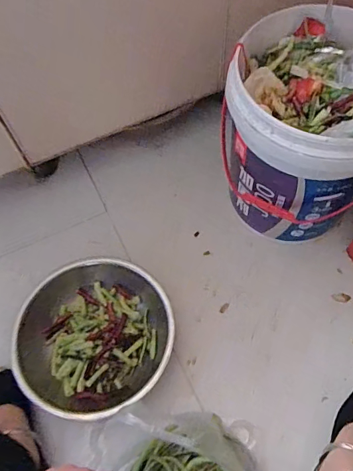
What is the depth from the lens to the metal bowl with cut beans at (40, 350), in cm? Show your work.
Edges: (12, 339), (174, 339)
Real size across the view ≈ 29.4 cm
Apparent size = 174 − 12 = 162 px
Focal length ≈ 410 px
Depth = focal length × real size / apparent size = 410 × 29.4 / 162 = 74.4 cm
